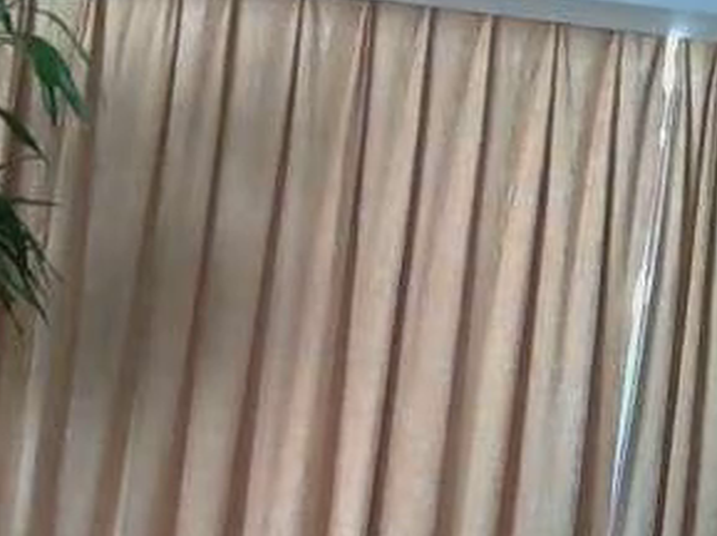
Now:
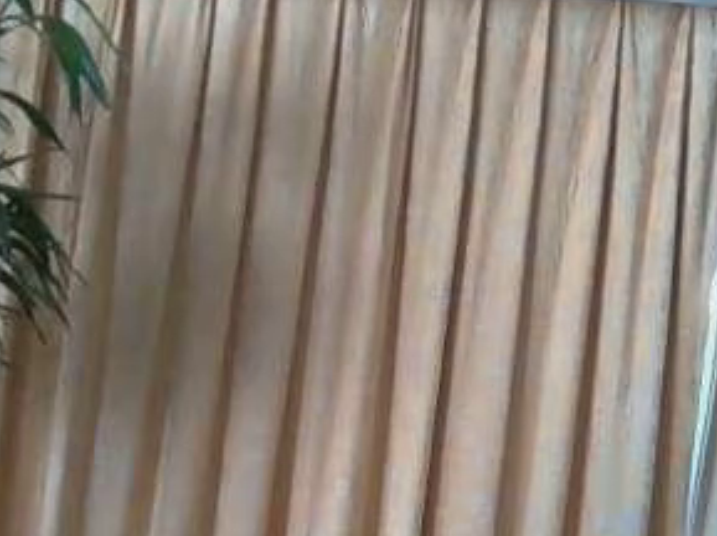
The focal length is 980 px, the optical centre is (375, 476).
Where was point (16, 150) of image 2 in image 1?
out of view
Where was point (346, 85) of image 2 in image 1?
[302, 97]
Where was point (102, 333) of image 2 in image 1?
[74, 325]
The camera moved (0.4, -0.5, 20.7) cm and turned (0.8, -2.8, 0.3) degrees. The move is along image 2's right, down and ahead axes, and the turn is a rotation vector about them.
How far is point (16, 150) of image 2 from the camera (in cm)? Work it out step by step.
Match in image 1: out of view, so can't triangulate
Estimated depth ≈ 235.5 cm
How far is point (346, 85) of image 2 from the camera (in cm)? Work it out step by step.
Match in image 1: (302, 97)
Lens distortion: small
Without the rotation = (302, 97) rotated by (-0.8, 2.8, -0.3) degrees = (348, 114)
Parallax in y = 114 - 85 = 29 px
Pixels from centre = 114 - 476 = -362 px
Depth = (focal length × move down - pixels from centre × move ahead) / parallax = (980 × (-0.5) - (-362) × 20.7) / 29 = (-490 - (-7493.4)) / 29 = 7003.4 / 29 = 241.5 cm
